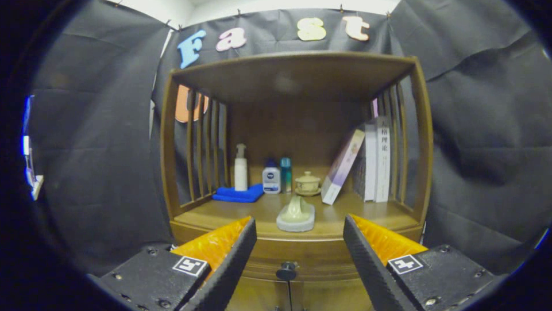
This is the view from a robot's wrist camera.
Q1. Does the wooden cabinet at (296, 79) appear closer to the camera than the countertop at (330, 220) in this picture? True or false?
A1. false

Q2. What is the depth value of the lidded cup at (308, 183)? Answer in a sentence.
A2. In camera coordinates, the lidded cup at (308, 183) has a depth of 56.6 cm.

Q3. Looking at this photo, what's the depth of point (286, 279)? Answer in a sentence.
A3. From the viewpoint of this photo, point (286, 279) is 27.4 cm away.

Q4. what depth is the blue cloth at (238, 195) at
Answer in a sentence.
A4. From the lens, the blue cloth at (238, 195) is about 54.2 cm away.

Q5. How far does the white pump bottle at (240, 169) lie from the point of view of this shot? Answer in a sentence.
A5. Seen from the camera, the white pump bottle at (240, 169) lies at a depth of 63.4 cm.

